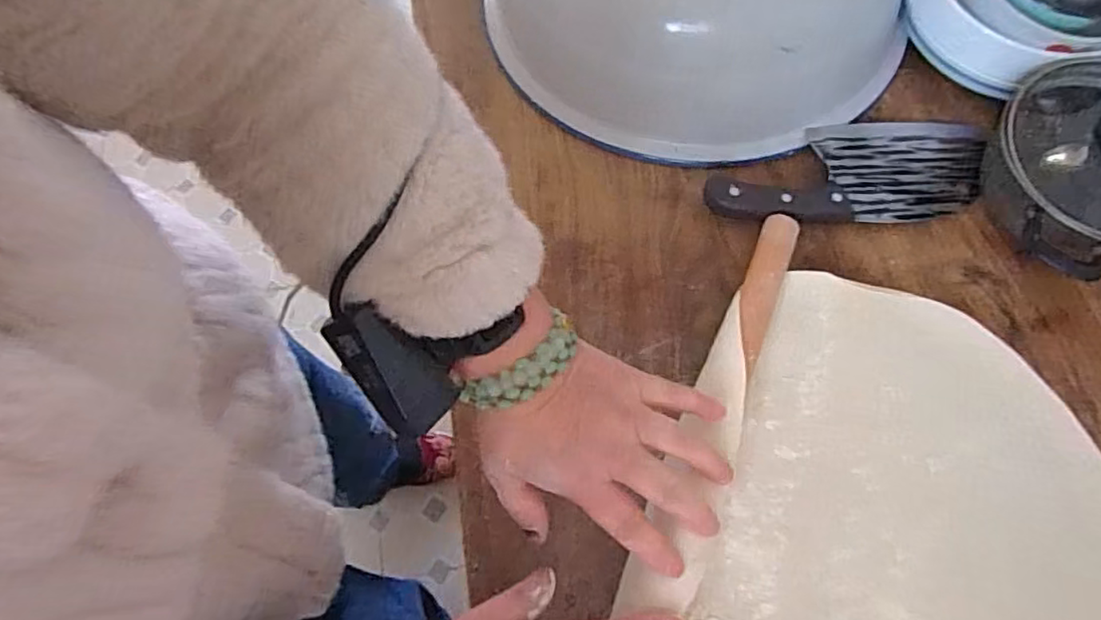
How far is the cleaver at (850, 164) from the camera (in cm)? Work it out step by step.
Opposite edges: (709, 177), (980, 175)
Physical size ≈ 21.7 cm
Size in the image = √((980 - 709)² + (177 - 175)²) = 271 px
Focal length ≈ 620 px
Depth = focal length × physical size / size in the image = 620 × 21.7 / 271 = 49.6 cm
